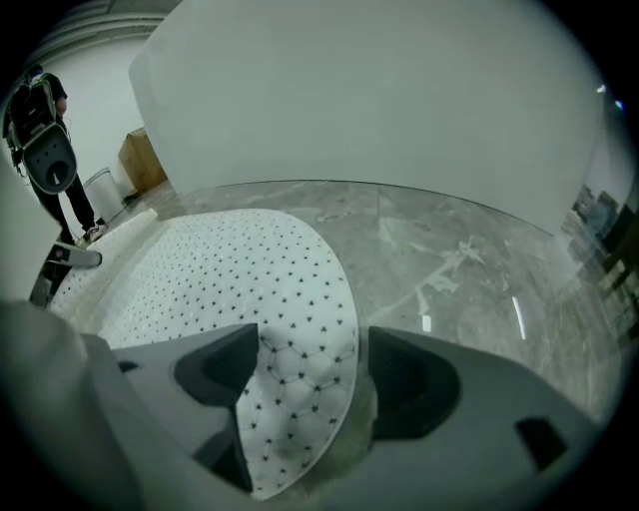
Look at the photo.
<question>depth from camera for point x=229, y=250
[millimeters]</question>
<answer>approximately 176mm</answer>
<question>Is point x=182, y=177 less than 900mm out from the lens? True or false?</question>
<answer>true</answer>
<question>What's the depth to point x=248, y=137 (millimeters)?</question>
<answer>approximately 266mm</answer>
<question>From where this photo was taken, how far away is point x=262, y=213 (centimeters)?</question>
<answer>approximately 22.7cm</answer>
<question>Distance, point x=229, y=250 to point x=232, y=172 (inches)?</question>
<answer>approximately 11.4in</answer>
